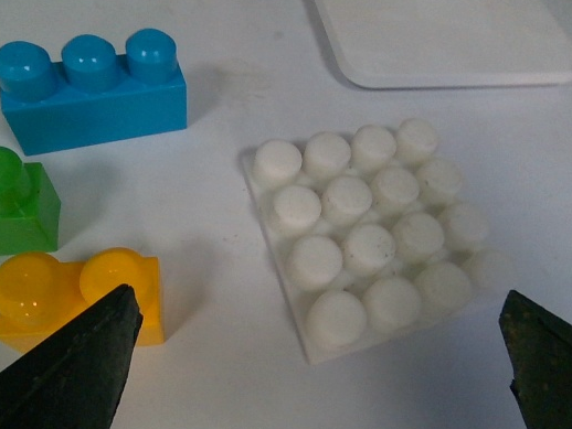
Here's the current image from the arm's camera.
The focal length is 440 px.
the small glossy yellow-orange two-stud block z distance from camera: 18 centimetres
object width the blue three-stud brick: 6 centimetres
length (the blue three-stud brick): 9 centimetres
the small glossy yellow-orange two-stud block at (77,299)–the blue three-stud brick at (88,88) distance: 12 centimetres
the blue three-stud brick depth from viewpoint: 23 centimetres
